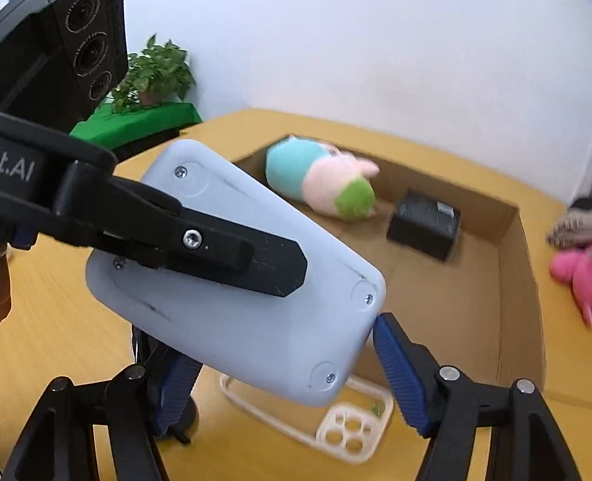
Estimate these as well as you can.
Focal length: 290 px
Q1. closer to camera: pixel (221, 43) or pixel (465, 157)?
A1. Pixel (465, 157), by the look of it.

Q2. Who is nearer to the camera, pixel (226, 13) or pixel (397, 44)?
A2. Pixel (397, 44), by the look of it.

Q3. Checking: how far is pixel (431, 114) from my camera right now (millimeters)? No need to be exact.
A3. About 798 mm from the camera.

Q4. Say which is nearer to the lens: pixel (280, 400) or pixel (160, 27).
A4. Looks like pixel (280, 400).

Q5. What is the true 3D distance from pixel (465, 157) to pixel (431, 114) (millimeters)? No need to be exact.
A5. Somewhere around 188 mm.

